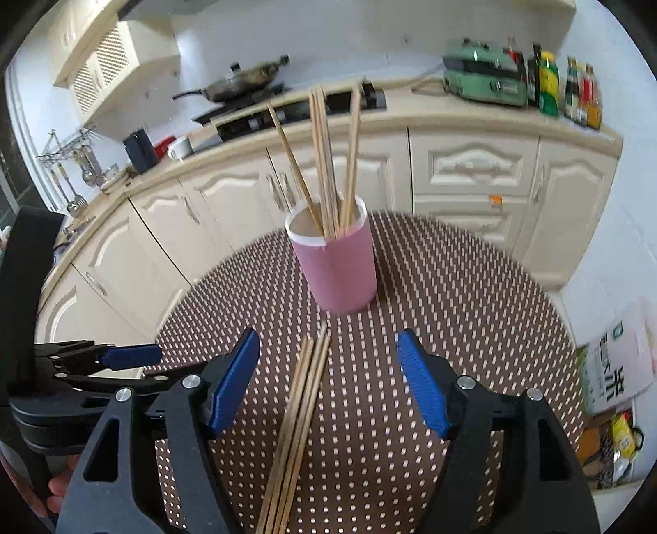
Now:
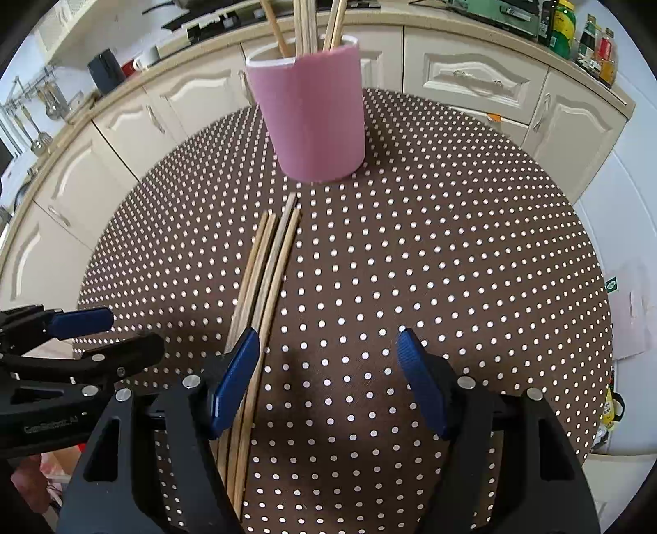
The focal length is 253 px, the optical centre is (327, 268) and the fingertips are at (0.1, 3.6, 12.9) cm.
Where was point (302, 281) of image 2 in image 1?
[333, 387]
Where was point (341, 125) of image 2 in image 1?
[356, 278]
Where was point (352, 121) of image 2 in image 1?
[366, 271]
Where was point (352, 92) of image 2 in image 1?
[365, 256]
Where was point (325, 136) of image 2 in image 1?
[346, 285]
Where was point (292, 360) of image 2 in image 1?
[327, 436]
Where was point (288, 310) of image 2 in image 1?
[324, 405]
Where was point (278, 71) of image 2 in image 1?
[314, 250]
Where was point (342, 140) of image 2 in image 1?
[359, 283]
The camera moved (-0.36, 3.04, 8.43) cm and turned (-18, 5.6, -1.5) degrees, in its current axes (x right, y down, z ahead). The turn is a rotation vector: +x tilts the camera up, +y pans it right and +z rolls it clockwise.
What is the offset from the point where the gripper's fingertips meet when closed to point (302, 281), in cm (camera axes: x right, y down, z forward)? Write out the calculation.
Match in image 1: (333, 387)
Lens distortion: too large to triangulate
Depth by eye ≈ 16.0 cm
Right of the camera = (x - centre x) × depth / focal length = (302 - 327) × 16.0 / 253 = -1.6 cm
Down from the camera = (y - centre y) × depth / focal length = (281 - 268) × 16.0 / 253 = 0.8 cm
Offset = (right, down, depth) - fingertips = (-1.6, 0.8, 16.0) - (0.1, 3.6, 12.9) = (-1.7, -2.8, 3.1) cm
Between the fingers? no
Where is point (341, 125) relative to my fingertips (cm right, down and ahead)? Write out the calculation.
Match in image 1: (356, 278)
Lens distortion: too large to triangulate
Depth by eye ≈ 15.5 cm
Right of the camera ≈ 0.9 cm
Down from the camera ≈ -9.8 cm
Offset = (right, down, depth) - fingertips = (0.9, -9.8, 15.5) - (0.1, 3.6, 12.9) = (0.8, -13.4, 2.6) cm
Between the fingers? no
